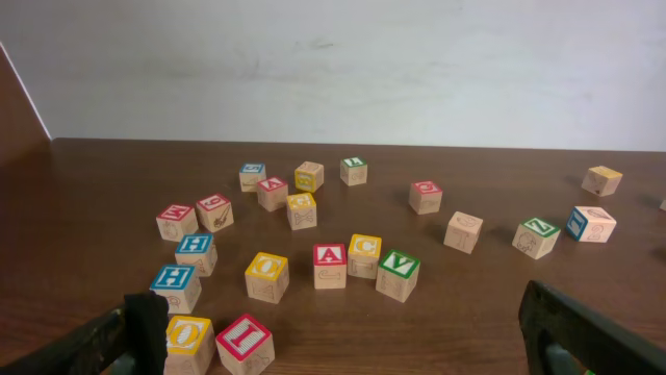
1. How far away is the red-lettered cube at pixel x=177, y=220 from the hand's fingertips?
31.7 cm away.
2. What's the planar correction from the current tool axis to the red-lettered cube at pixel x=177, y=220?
Aligning the claw with the red-lettered cube at pixel x=177, y=220 in the tool frame takes 16.8 cm to the left and 11.9 cm down.
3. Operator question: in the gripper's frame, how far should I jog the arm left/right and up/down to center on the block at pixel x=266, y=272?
To center the block at pixel x=266, y=272 on the tool axis, the gripper moves 5.8 cm to the left and 12.6 cm down.
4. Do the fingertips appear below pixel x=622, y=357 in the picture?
No.
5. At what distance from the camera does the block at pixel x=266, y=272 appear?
Its depth is about 29.9 cm.
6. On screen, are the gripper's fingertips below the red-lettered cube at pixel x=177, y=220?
Yes.
